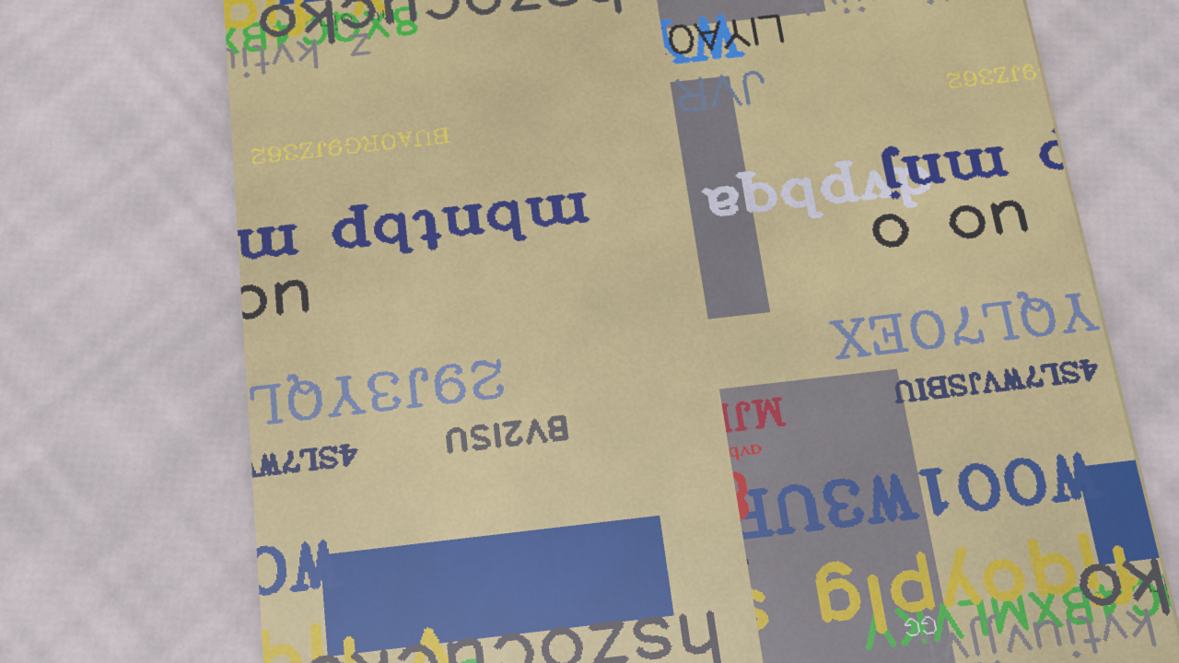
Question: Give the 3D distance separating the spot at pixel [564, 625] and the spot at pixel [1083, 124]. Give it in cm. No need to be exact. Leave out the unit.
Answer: 16

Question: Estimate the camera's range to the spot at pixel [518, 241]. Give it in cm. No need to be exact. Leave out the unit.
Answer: 46

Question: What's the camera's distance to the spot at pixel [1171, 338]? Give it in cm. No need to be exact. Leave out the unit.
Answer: 47

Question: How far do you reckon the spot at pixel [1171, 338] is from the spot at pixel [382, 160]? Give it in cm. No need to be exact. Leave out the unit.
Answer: 17

